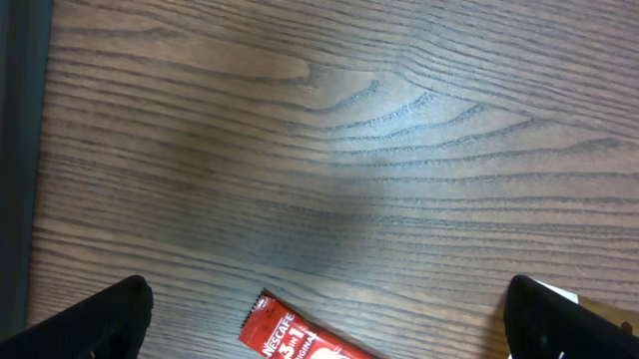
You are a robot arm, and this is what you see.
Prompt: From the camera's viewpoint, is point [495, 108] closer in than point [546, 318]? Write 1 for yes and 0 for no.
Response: 0

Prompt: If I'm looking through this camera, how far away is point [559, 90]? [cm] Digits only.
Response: 18.3

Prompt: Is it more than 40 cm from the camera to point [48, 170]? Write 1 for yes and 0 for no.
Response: 0

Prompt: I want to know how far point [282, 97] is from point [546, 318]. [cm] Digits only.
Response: 15.2

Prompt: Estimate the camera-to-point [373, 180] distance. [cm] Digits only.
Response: 19.1

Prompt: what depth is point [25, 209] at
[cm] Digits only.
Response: 18.3

